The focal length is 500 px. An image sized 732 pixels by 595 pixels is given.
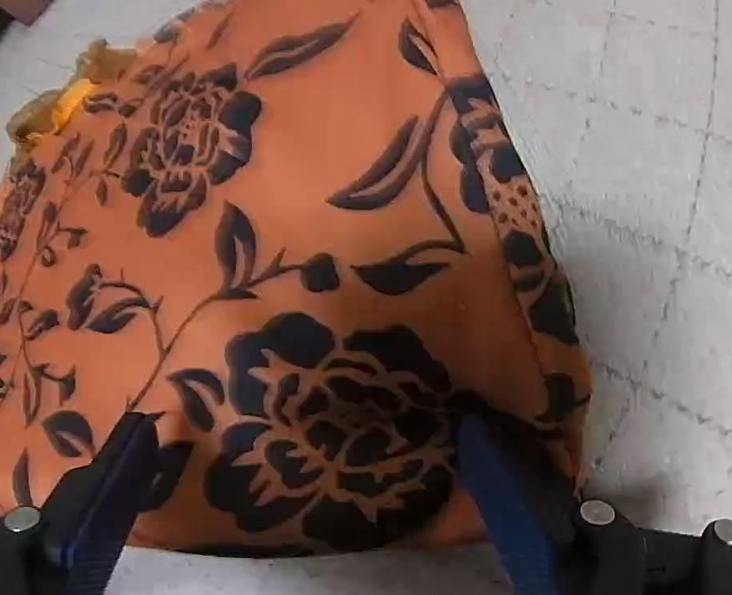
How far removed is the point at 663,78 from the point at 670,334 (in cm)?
6.8

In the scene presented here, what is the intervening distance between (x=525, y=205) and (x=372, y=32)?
7.0cm

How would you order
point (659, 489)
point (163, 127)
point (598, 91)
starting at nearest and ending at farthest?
point (659, 489) → point (598, 91) → point (163, 127)

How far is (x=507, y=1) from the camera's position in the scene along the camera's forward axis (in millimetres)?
134

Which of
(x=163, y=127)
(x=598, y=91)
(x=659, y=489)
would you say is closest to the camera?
(x=659, y=489)

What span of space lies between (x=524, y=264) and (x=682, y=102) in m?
0.065

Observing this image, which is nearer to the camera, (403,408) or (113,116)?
(403,408)

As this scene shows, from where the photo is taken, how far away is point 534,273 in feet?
0.331

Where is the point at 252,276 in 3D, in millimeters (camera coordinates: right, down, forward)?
(-30, -6, 128)

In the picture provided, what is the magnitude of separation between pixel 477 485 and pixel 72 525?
2.98 inches

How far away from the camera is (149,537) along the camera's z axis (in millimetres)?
117

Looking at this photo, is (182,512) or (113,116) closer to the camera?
(182,512)

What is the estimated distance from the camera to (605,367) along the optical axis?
0.323 ft

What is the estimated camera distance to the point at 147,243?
154 mm

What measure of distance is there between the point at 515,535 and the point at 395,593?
43 mm

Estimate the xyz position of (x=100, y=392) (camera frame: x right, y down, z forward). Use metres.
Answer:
(-0.084, 0.032, 0.140)

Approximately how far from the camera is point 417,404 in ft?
0.353

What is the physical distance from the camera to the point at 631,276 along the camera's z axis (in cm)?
10.0

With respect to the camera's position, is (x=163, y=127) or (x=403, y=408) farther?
(x=163, y=127)

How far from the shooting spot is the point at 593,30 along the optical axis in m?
0.119

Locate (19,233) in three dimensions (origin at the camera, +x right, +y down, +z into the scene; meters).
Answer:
(-0.189, -0.034, 0.221)

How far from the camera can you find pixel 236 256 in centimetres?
13.2

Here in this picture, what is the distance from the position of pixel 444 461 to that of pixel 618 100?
0.328ft
